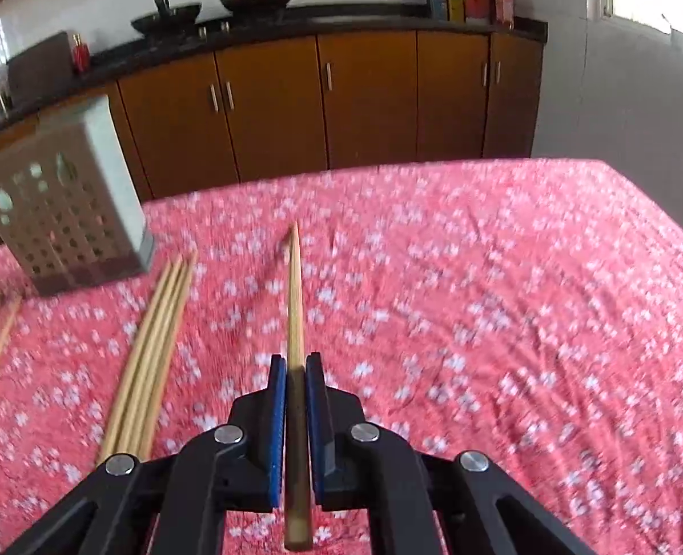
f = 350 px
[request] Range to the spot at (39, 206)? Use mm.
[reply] It's roughly 191 millimeters from the lens.
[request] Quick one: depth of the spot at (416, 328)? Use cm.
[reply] Its depth is about 21.9 centimeters.
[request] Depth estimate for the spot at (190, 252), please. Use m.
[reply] About 0.281 meters from the camera.
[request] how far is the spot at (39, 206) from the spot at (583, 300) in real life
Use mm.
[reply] approx 429 millimeters
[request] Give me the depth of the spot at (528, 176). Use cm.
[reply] Roughly 39.0 centimeters.
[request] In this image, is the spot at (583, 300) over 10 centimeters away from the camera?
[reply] Yes
